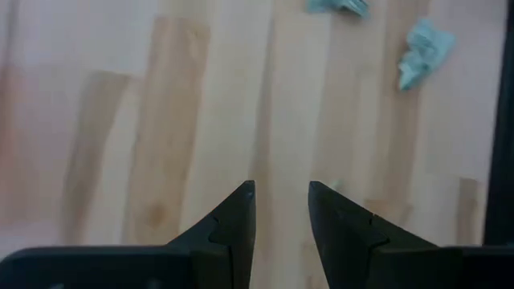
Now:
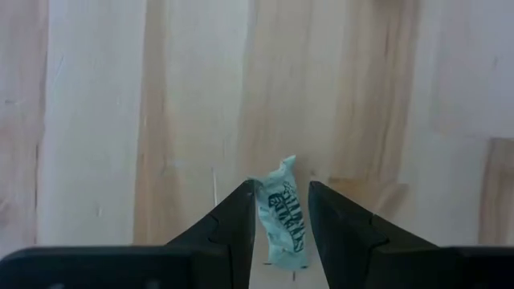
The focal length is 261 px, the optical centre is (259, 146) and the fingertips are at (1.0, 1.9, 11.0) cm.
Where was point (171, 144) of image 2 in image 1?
[270, 176]
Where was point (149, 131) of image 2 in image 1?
[257, 167]
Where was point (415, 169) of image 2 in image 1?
[417, 196]
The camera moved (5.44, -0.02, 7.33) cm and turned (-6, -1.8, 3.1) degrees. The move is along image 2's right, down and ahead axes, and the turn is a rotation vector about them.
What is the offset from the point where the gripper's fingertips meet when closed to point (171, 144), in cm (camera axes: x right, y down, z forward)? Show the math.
Match in image 1: (270, 176)
Lens distortion: small
Without the rotation = (270, 176) rotated by (6, 1.8, -3.1) degrees = (279, 148)
Parallax in x = 279 - 171 = 108 px
Pixels from centre = 279 - 259 = 20 px
Depth = (focal length * move right - pixels from centre * move ahead) / parallax = (261 * 5.44 - 20 * 7.33) / 108 = (1419.84 - 146.6) / 108 = 1273.24 / 108 = 11.8 cm
Right of the camera = (x - centre x) * depth / focal length = (171 - 259) * 11.8 / 261 = -4.0 cm
Down from the camera = (y - centre y) * depth / focal length = (144 - 146) * 11.8 / 261 = -0.1 cm
From the fingertips = (right, down, depth) - fingertips = (-4.0, -0.1, 11.8) - (1.0, 1.9, 11.0) = (-5.0, -2.0, 0.8) cm
Between the fingers? maybe
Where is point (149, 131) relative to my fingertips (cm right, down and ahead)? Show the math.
Match in image 1: (257, 167)
Lens distortion: small
Without the rotation = (257, 167) rotated by (6, 1.8, -3.1) degrees = (266, 139)
Parallax in x = 266 - 149 = 117 px
Pixels from centre = 266 - 259 = 7 px
Depth = (focal length * move right - pixels from centre * move ahead) / parallax = (261 * 5.44 - 7 * 7.33) / 117 = (1419.84 - 51.31) / 117 = 1368.53 / 117 = 11.7 cm
Right of the camera = (x - centre x) * depth / focal length = (149 - 259) * 11.7 / 261 = -4.9 cm
Down from the camera = (y - centre y) * depth / focal length = (131 - 146) * 11.7 / 261 = -0.7 cm
From the fingertips = (right, down, depth) - fingertips = (-4.9, -0.7, 11.7) - (1.0, 1.9, 11.0) = (-5.9, -2.6, 0.7) cm
Between the fingers? no
